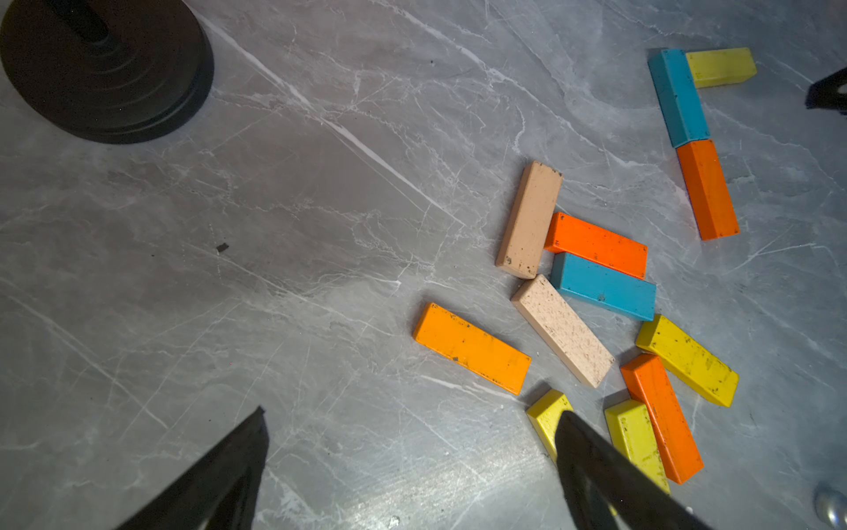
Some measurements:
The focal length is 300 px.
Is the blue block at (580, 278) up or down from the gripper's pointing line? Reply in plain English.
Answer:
To aim directly at the blue block at (580, 278), the end effector must shift, in its own frame, down.
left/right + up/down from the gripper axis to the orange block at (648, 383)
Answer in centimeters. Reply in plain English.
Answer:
Aligning the claw with the orange block at (648, 383) in the gripper frame takes 18.8 cm right and 10.1 cm down.
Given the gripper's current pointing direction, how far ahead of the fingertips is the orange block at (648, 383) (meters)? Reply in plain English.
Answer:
The forward distance from the fingertips along the gripper's axis to the orange block at (648, 383) is 0.108 m.
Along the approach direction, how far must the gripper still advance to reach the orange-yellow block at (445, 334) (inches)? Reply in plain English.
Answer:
To be level with the orange-yellow block at (445, 334), the gripper must still advance 4.0 in.
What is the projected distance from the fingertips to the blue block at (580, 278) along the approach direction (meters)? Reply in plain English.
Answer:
The along-axis distance from the fingertips to the blue block at (580, 278) works out to 0.143 m.
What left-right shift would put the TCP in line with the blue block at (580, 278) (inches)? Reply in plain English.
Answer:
The sideways correction needed to align the end effector with the blue block at (580, 278) is 5.2 in right.
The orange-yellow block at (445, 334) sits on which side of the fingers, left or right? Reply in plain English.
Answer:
The side of the gripper that the orange-yellow block at (445, 334) is on is the right.
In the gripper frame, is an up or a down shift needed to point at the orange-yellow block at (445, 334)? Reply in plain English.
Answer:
In the gripper's frame, the vertical direction toward the orange-yellow block at (445, 334) is down.
